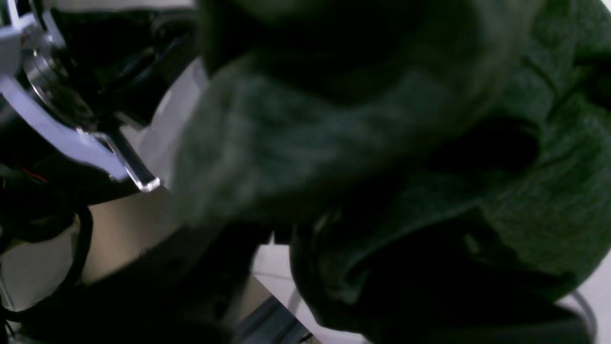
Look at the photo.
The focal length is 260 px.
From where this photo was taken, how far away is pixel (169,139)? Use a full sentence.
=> In this image, the depth of pixel (169,139) is roughly 32.0cm.
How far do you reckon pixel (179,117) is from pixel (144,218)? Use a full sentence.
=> The actual distance between pixel (179,117) and pixel (144,218) is close to 175.9cm.
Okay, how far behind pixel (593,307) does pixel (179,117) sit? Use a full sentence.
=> The additional distance from the camera to pixel (179,117), beyond pixel (593,307), is 16.7cm.
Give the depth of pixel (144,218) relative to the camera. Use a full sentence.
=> The range from the camera to pixel (144,218) is 174.1cm.
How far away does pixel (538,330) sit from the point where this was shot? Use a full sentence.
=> The depth at pixel (538,330) is 4.0cm.
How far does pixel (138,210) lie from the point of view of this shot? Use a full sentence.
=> The estimated depth of pixel (138,210) from the camera is 175.9cm.
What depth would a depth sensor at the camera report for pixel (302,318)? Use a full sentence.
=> Pixel (302,318) appears at a camera distance of 25.5cm.
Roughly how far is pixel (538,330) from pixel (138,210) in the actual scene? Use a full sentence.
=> Measured point to point, pixel (538,330) and pixel (138,210) are 209.0cm apart.
